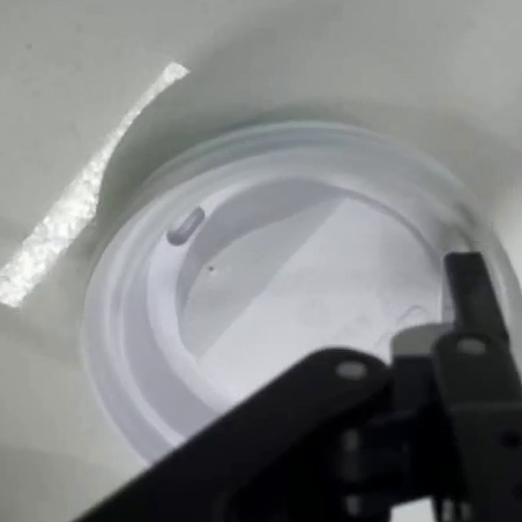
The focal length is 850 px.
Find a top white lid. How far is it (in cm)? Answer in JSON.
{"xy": [165, 290], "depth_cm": 20.1}
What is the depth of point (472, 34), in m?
0.189
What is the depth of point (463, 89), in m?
0.196
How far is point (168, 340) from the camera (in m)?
0.209
